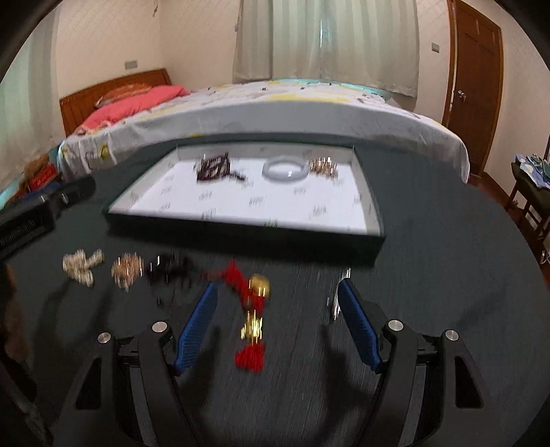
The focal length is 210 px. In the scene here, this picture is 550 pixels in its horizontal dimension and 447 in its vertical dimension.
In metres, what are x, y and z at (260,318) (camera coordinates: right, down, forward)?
(-0.013, 0.065, 0.147)

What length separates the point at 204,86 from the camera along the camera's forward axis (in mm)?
1717

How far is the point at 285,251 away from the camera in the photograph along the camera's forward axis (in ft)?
0.621

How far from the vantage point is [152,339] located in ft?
0.203

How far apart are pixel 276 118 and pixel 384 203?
0.401 m

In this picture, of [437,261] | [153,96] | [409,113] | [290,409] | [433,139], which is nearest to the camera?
[290,409]

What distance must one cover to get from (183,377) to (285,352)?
0.076 m

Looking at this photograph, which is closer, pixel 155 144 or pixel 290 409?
pixel 290 409

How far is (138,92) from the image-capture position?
3.406 feet

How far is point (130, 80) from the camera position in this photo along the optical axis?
120.0cm

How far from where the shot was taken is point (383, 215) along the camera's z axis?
23.5cm

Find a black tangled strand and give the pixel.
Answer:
(168, 271)

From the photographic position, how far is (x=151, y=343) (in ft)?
0.197

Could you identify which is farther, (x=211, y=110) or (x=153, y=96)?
(x=153, y=96)

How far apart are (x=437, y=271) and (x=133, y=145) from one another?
94.5cm

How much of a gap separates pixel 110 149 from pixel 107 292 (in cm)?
86.5

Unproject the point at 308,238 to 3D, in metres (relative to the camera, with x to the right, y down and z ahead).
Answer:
(0.025, 0.007, 0.173)

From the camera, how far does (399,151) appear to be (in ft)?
1.436
